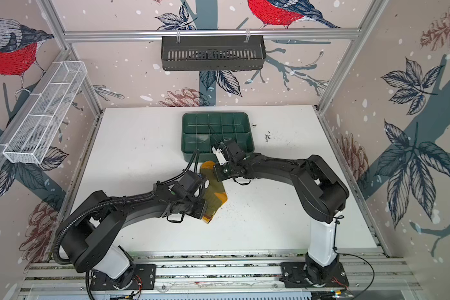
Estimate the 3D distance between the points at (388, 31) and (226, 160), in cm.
73.2
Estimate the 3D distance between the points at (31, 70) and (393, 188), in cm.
130.1
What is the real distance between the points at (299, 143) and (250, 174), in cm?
48.5
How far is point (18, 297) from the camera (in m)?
0.718
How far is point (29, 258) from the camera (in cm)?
76.9
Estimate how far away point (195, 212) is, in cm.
77.6
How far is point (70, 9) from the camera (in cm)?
89.1
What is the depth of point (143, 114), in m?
1.226
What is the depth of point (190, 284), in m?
0.732
